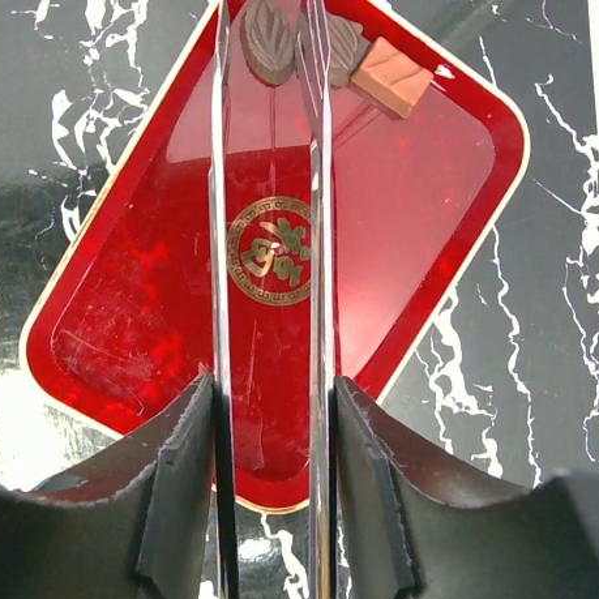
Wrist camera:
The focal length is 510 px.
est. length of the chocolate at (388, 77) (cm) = 3
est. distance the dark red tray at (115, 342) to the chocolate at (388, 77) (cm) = 19
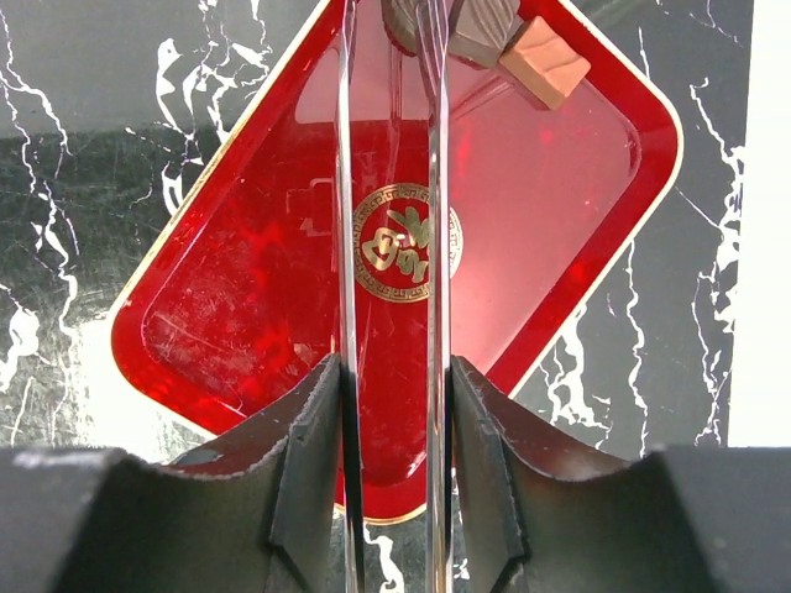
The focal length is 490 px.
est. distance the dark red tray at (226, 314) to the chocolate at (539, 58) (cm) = 18
